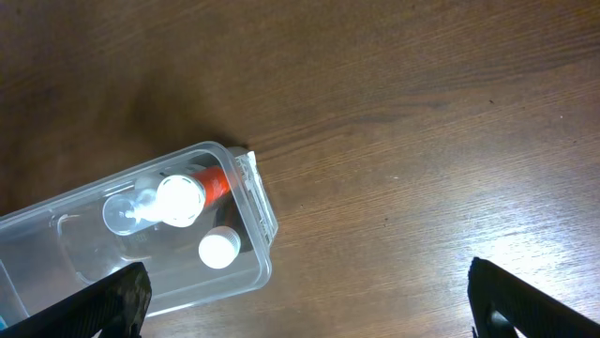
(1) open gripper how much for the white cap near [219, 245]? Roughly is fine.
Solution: I'd estimate 3 cm.
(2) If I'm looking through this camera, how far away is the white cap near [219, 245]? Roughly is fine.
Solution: 24 cm from the camera.
